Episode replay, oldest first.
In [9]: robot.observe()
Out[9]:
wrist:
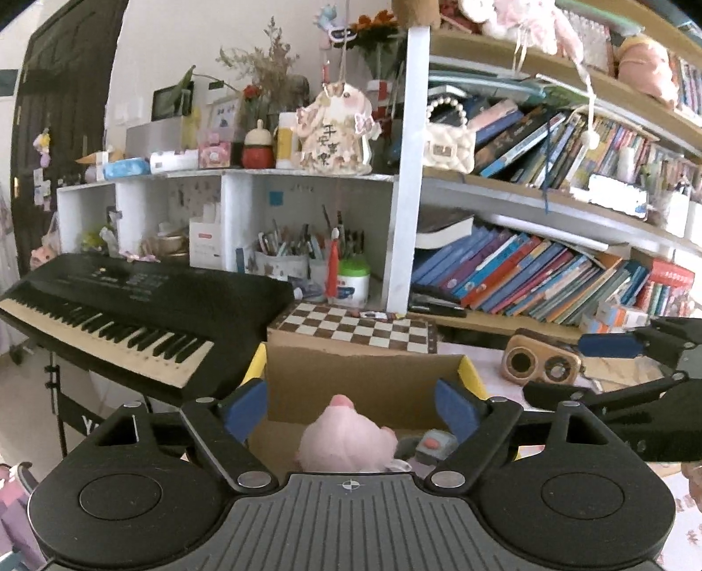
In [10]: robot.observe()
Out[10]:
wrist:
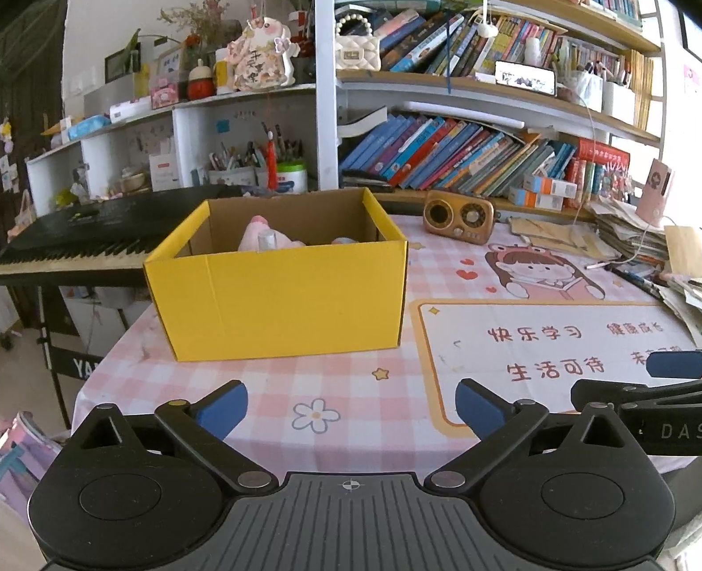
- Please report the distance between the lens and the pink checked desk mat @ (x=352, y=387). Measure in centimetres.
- Depth: 28.7 cm.
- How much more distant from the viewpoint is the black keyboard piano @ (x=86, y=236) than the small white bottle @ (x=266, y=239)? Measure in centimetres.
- 33.1 cm more distance.
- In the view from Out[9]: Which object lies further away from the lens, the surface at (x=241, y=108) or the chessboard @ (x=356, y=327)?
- My answer is the surface at (x=241, y=108).
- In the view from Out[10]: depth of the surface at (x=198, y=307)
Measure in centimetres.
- The camera is 27.9 cm from the surface at (x=198, y=307).
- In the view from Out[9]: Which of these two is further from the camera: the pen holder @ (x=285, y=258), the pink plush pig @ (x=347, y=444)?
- I'd go with the pen holder.
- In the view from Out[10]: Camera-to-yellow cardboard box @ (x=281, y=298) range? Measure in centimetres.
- Around 28.6 cm.
